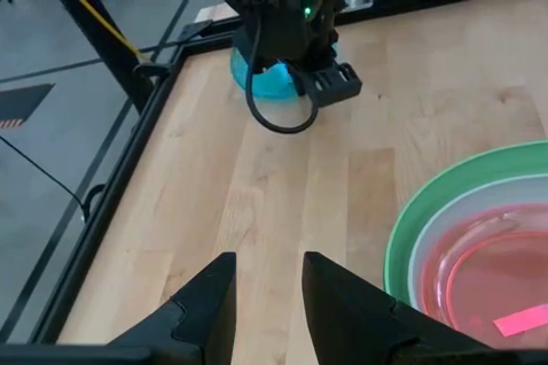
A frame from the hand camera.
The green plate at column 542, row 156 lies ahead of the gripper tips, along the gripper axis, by 21 centimetres.
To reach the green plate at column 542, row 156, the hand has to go right.
